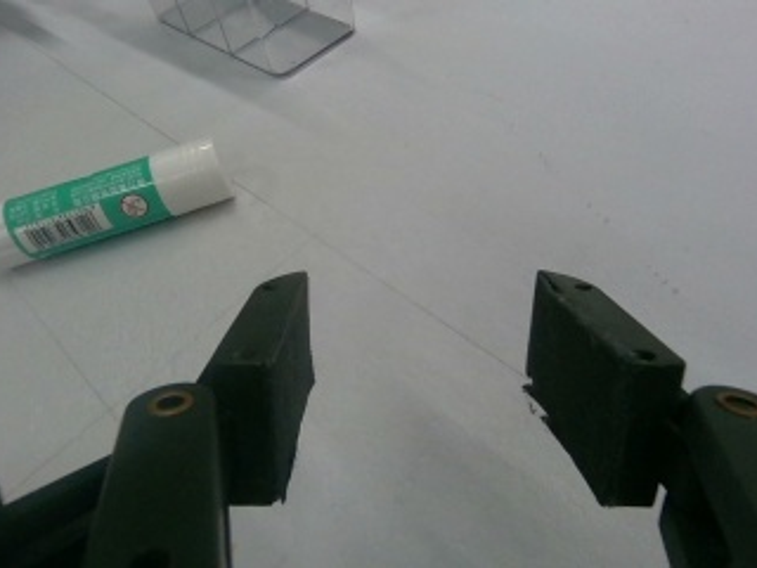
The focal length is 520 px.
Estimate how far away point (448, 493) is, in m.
0.14
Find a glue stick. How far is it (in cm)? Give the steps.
Location: (46, 221)
Edge pixels: (87, 177), (106, 235)
Size in the image = sqrt((106 - 87)**2 + (235 - 177)**2) = 61 px
Actual size ~ 2.3 cm
Depth = focal length * actual size / size in the image = 520 * 2.3 / 61 = 19.6 cm
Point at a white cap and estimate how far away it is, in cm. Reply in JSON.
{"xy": [190, 181], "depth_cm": 19.8}
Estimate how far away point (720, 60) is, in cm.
23.2
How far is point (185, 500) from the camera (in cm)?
5.2
